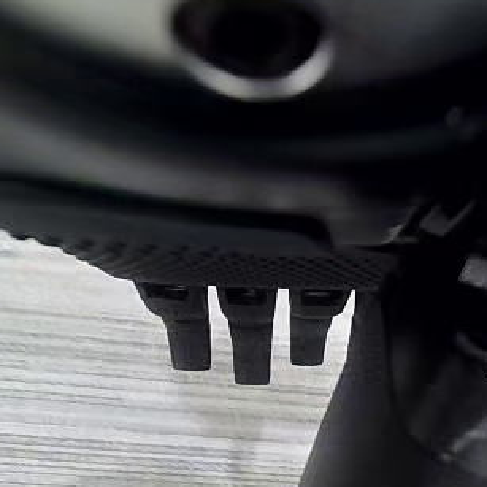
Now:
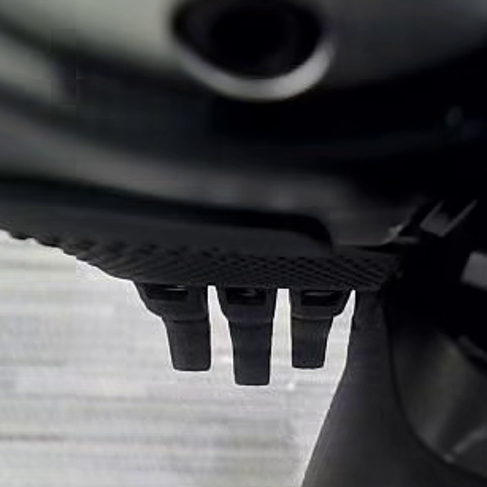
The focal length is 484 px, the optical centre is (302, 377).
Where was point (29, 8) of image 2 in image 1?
on the gripper
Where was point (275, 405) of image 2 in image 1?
hidden
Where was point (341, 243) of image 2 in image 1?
on the gripper
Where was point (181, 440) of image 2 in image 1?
hidden
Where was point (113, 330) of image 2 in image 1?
hidden
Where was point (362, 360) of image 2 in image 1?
on the gripper
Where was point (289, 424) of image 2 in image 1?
hidden
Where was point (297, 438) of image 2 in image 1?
hidden
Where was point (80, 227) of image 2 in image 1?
on the gripper
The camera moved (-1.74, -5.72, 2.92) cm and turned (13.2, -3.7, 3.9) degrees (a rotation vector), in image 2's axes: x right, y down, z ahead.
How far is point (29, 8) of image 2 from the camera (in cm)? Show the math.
Match in image 1: it moves with the camera, so can't triangulate
Depth ~ 4.3 cm
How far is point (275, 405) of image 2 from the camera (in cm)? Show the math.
Match in image 1: hidden, so can't triangulate
Depth ~ 58.6 cm
